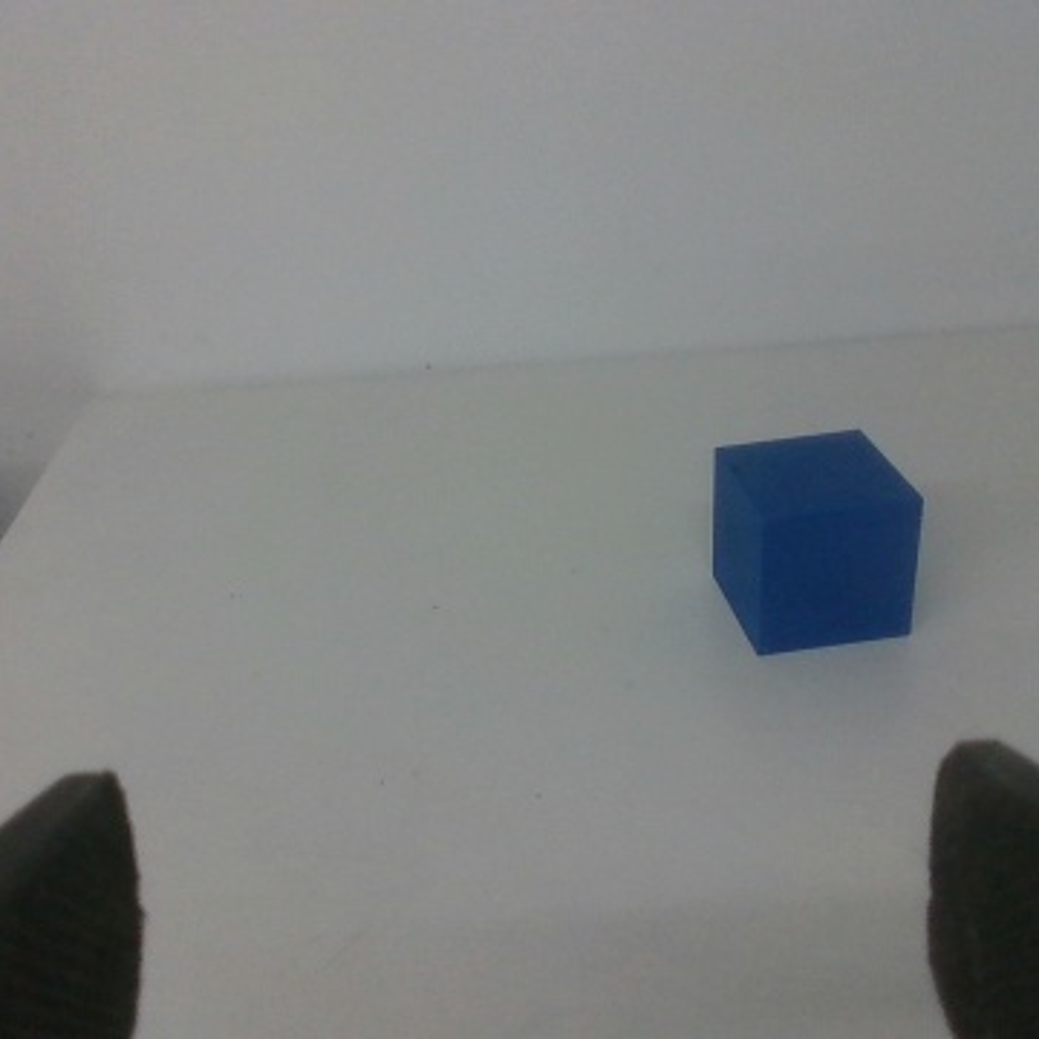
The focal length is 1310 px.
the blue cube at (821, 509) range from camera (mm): 392
